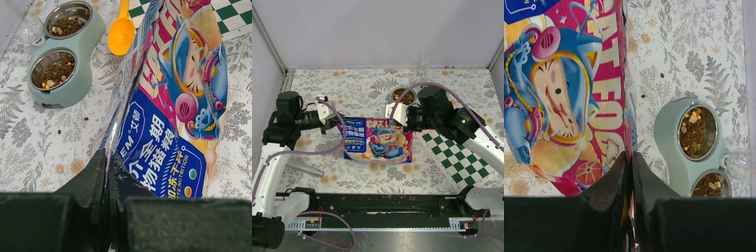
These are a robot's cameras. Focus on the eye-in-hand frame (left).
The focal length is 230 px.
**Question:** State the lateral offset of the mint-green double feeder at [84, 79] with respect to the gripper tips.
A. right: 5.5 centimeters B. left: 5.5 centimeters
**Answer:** B. left: 5.5 centimeters

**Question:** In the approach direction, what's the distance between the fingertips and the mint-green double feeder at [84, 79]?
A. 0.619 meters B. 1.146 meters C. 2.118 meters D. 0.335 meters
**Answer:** D. 0.335 meters

